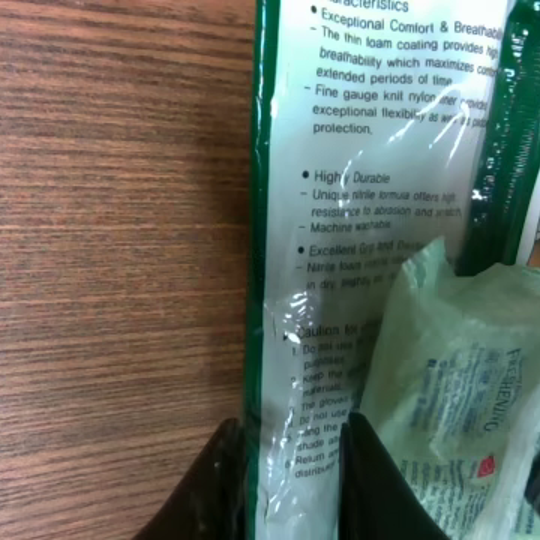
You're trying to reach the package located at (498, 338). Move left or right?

For the package located at (498, 338), it's right.

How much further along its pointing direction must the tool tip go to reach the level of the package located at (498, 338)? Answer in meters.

0.022 m along the approach axis.

